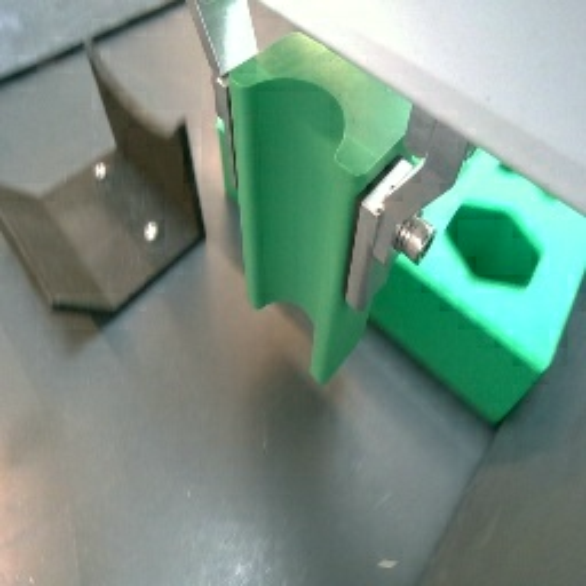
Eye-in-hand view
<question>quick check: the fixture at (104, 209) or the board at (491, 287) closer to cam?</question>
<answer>the board</answer>
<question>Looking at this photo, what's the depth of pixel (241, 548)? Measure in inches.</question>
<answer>6.9 in</answer>
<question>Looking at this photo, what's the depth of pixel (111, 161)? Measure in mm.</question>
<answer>304 mm</answer>
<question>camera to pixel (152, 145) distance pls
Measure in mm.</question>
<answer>251 mm</answer>
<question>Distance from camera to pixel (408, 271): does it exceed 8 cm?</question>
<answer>yes</answer>
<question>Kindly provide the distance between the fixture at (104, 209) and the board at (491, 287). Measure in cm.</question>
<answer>26.9 cm</answer>
